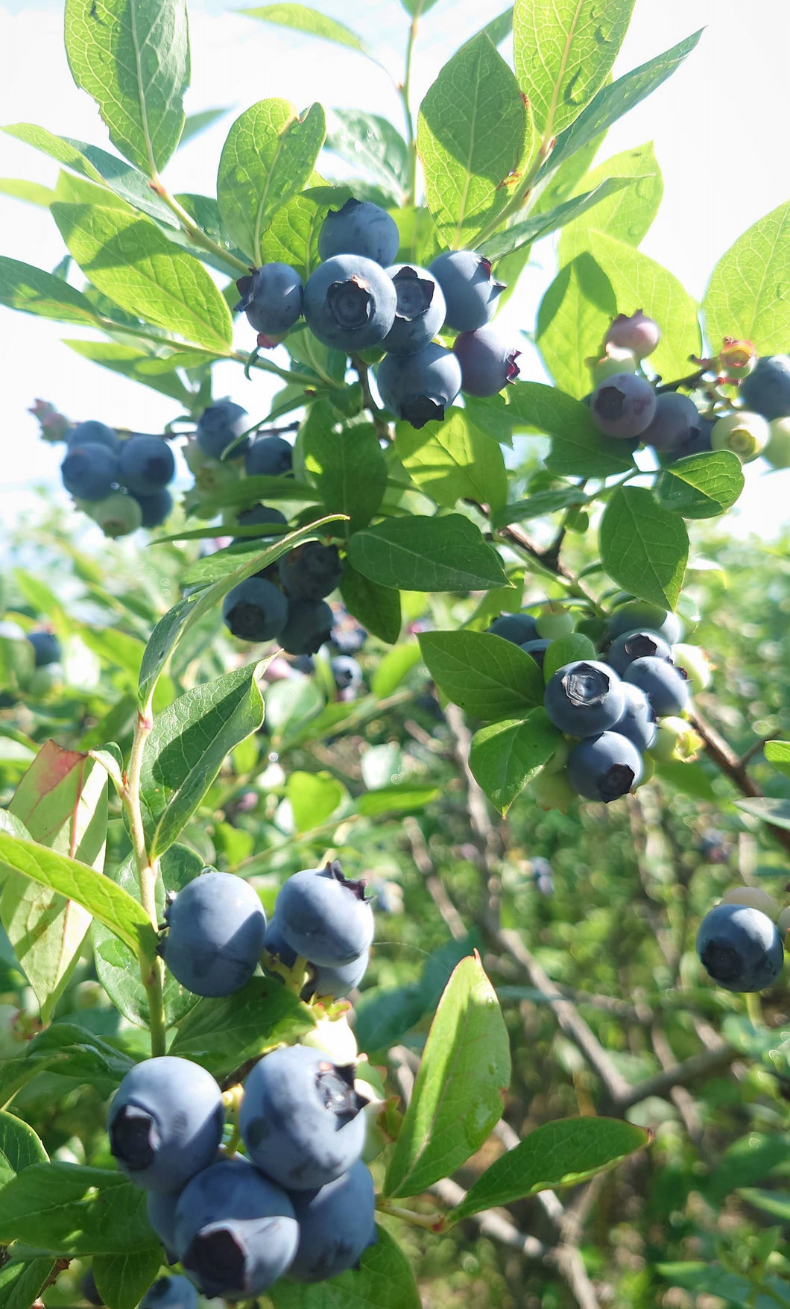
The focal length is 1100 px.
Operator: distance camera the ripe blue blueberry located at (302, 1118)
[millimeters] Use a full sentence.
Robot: The z-distance from the camera to the ripe blue blueberry located at (302, 1118) is 117 mm.
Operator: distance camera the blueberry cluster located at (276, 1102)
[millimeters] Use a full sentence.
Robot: The z-distance from the camera to the blueberry cluster located at (276, 1102) is 118 mm.
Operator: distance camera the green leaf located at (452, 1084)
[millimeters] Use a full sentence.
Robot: The z-distance from the camera to the green leaf located at (452, 1084) is 141 mm.
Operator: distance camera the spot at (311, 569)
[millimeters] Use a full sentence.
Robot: The z-distance from the camera to the spot at (311, 569) is 195 mm.
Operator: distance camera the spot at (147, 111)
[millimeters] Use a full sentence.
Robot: The z-distance from the camera to the spot at (147, 111) is 172 mm.
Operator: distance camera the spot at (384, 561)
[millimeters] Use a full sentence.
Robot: The z-distance from the camera to the spot at (384, 561) is 176 mm.
